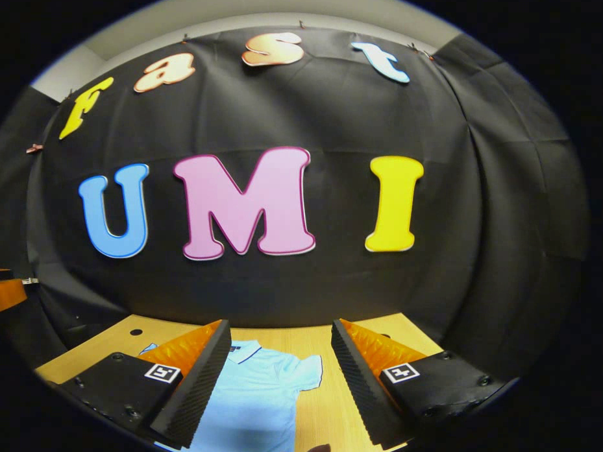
Input: How much larger is the depth of the surface at (329,259) than that of the surface at (371,364) (mm)? Roughly is fine.
Output: 493 millimetres
Input: Let me know the depth of the surface at (255,249). (Unit: mm) Roughly is fine.
Output: 527 millimetres
Input: From the camera, how far is the surface at (233,329) (mm)? Roughly is fine.
Output: 601 millimetres
Input: i need the depth for the surface at (391,209)
(Unit: mm) Roughly is fine.
Output: 562 millimetres
